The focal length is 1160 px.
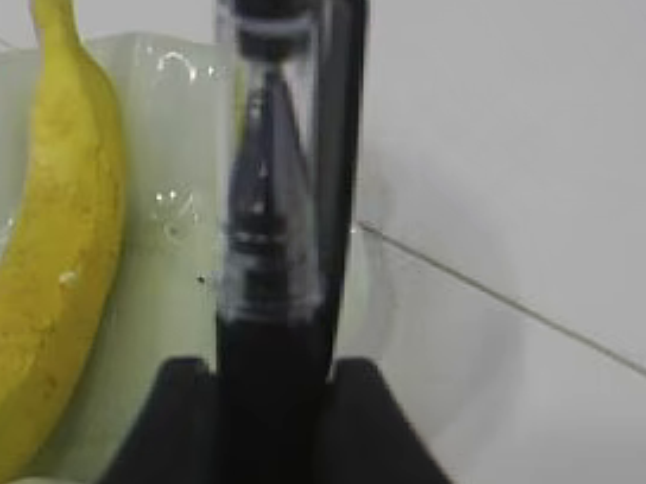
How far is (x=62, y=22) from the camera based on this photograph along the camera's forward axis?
16.47 inches

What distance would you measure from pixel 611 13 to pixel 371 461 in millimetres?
454

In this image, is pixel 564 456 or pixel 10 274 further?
pixel 10 274

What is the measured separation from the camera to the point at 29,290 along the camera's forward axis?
0.380 meters

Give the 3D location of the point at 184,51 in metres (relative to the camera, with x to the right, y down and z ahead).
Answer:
(-0.054, -0.074, 0.443)

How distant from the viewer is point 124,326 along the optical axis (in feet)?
1.351

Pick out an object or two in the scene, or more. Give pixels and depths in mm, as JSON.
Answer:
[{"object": "banana", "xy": [29, 257], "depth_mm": 394}, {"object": "pen", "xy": [279, 266], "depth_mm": 104}]

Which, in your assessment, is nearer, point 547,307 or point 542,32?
point 547,307

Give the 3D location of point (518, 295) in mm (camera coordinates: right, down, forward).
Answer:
(67, 18, 405)

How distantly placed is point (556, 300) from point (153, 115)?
0.165 m

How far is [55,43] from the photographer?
0.420m

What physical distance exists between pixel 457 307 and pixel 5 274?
153 millimetres

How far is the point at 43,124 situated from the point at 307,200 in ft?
1.108

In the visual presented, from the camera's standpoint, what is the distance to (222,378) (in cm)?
11.0

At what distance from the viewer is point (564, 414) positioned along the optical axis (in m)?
0.369

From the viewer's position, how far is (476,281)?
41.3 cm

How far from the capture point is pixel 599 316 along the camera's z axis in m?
0.395
